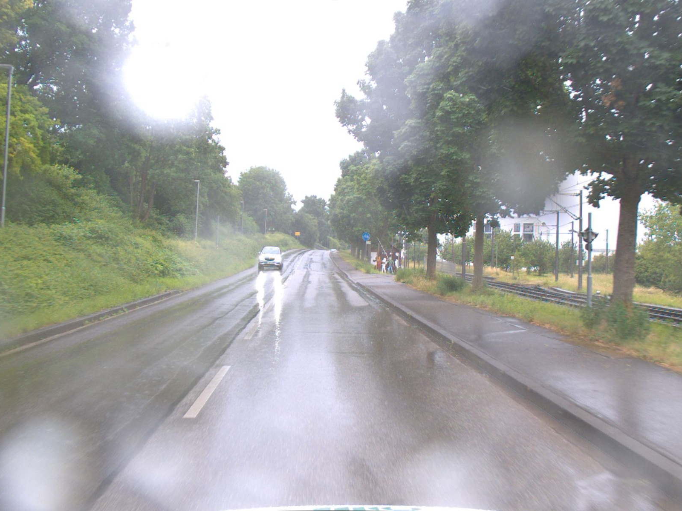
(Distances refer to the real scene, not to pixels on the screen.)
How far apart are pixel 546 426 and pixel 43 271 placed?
1385 centimetres

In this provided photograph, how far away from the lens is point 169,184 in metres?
55.8

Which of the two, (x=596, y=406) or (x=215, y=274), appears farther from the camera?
(x=215, y=274)

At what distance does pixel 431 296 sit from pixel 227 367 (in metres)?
14.2

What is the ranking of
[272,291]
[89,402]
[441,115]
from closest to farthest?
1. [89,402]
2. [441,115]
3. [272,291]

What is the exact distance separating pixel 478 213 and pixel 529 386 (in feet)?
45.8

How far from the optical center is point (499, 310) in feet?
53.9

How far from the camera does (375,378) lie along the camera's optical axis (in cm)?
869

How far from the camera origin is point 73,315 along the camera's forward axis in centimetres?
1402

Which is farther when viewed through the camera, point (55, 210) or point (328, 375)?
point (55, 210)

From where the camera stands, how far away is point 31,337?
1130 centimetres

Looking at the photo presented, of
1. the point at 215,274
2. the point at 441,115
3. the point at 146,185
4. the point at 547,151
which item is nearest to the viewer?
the point at 547,151

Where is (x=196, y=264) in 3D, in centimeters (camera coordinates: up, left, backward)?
(-42, 718, -3404)

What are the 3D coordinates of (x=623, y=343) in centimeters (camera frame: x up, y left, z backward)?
(-125, -421, -1033)

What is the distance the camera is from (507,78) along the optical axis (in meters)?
12.4

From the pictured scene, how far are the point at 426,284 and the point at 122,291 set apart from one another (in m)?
12.4

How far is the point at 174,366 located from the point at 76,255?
12933mm

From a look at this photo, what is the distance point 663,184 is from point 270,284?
43266mm

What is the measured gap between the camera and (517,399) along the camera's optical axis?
7.39 meters

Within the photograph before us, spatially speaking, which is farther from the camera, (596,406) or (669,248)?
(669,248)

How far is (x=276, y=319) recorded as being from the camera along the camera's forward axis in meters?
16.3

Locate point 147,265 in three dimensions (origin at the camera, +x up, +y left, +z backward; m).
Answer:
(-0.36, 7.15, -25.29)

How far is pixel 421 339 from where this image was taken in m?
13.1
